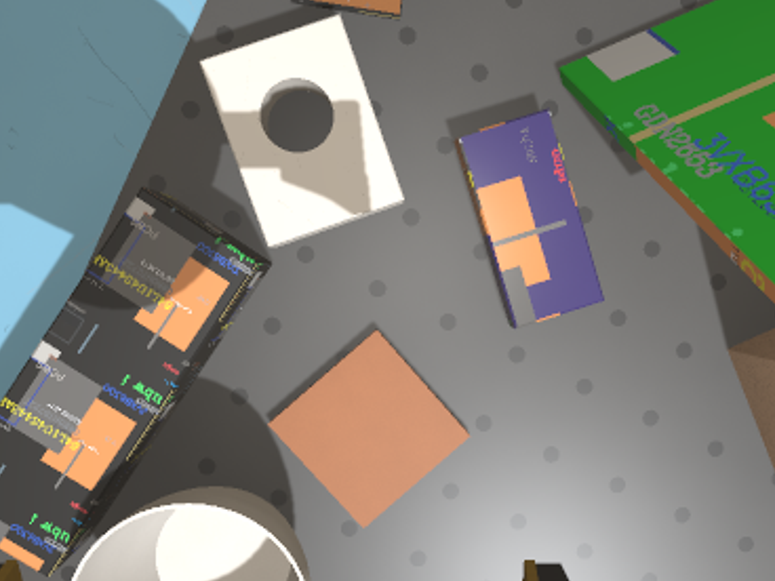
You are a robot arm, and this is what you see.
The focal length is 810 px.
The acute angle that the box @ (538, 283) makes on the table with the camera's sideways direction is 73°.
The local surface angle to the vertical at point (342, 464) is 90°.
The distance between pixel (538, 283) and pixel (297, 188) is 3.3 in.
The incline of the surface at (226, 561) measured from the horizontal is 0°.
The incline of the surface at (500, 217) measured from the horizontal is 0°.
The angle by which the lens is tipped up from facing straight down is 2°.
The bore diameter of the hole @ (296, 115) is 0.9 in.
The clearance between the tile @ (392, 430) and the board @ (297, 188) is 1.5 in.
